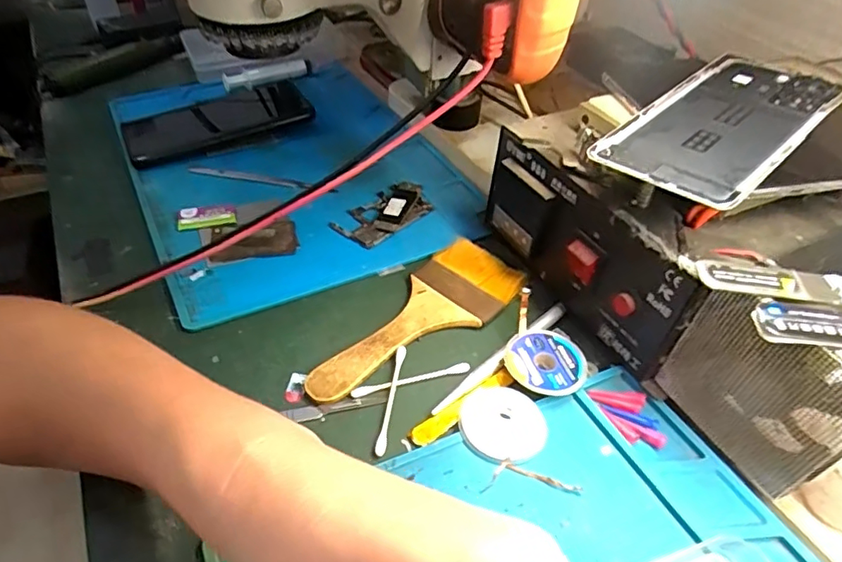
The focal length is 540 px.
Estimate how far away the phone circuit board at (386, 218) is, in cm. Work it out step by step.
Edge pixels: (338, 233), (420, 185)
Real span across the view ≈ 7.3 cm
Apparent span = √((420 − 338)² + (233 − 185)²) = 95 px
Depth = focal length × real span / apparent span = 540 × 7.3 / 95 = 41.5 cm
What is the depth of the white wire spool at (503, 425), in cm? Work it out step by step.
Edge pixels: (458, 425), (547, 425)
Real span across the view ≈ 4.7 cm
Apparent span = 547 − 458 = 89 px
Depth = focal length × real span / apparent span = 540 × 4.7 / 89 = 28.5 cm
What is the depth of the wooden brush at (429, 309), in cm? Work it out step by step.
Edge pixels: (313, 401), (498, 259)
Real span across the view ≈ 14.6 cm
Apparent span = √((498 − 313)² + (401 − 259)²) = 233 px
Depth = focal length × real span / apparent span = 540 × 14.6 / 233 = 33.8 cm
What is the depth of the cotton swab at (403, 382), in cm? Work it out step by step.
Edge pixels: (350, 394), (470, 366)
Real span across the view ≈ 7.1 cm
Apparent span = √((470 − 350)² + (394 − 366)²) = 123 px
Depth = focal length × real span / apparent span = 540 × 7.1 / 123 = 31.2 cm
